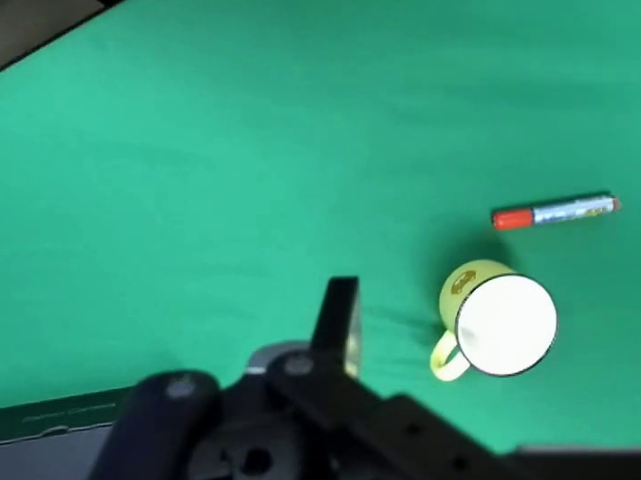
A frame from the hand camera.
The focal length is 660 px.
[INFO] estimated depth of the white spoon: not in view
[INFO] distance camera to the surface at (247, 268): 634 mm
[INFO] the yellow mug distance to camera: 565 mm
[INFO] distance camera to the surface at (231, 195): 618 mm
